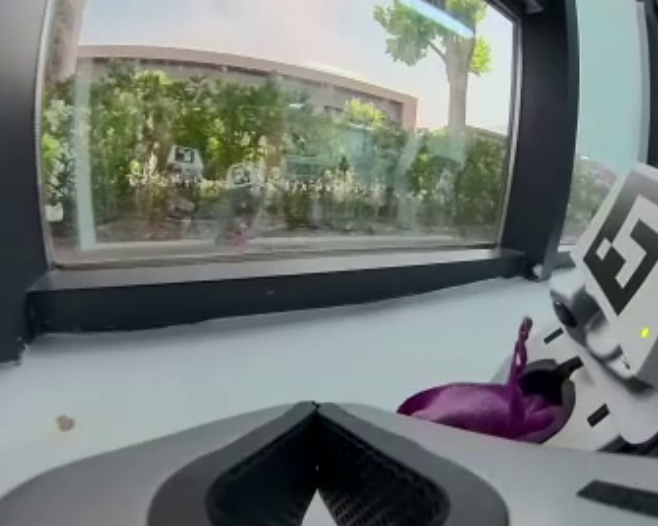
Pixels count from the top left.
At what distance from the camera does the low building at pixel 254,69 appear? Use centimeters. 34.6
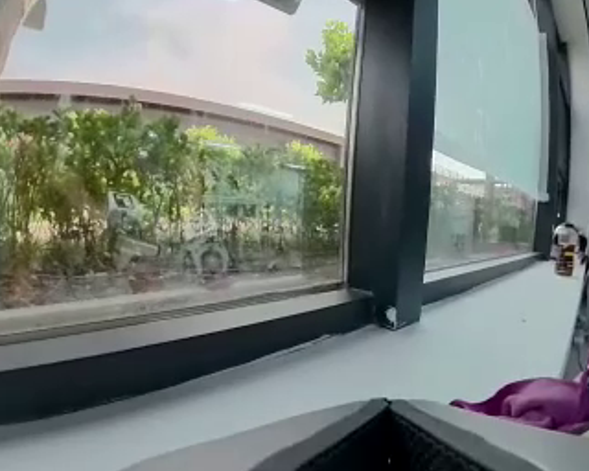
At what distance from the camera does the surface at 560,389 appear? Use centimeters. 11.3
